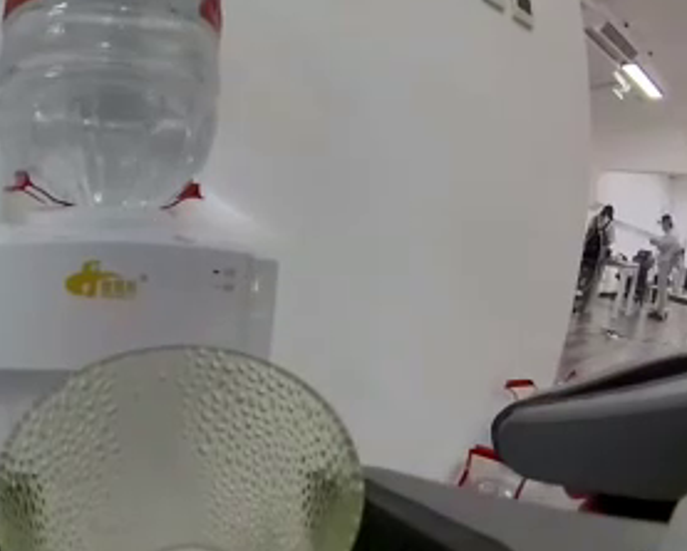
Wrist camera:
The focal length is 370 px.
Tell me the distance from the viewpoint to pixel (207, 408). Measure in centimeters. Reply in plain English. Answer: Pixel (207, 408) sits about 9.5 cm away.
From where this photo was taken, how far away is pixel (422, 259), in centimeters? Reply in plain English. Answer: I'd say 83.9 cm.
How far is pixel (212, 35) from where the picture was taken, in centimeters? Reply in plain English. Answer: Close to 33.4 cm.
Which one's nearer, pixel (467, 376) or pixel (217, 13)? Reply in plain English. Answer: Pixel (217, 13) is nearer the lens.
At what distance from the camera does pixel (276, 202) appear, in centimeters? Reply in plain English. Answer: The camera is 62.3 cm from pixel (276, 202).
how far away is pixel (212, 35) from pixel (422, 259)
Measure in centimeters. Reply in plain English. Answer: Straight line: 61.7 cm.
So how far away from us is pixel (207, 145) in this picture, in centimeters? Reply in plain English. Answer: It's roughly 38.6 cm from the lens.
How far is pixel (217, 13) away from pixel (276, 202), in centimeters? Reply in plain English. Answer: approx 32.7 cm
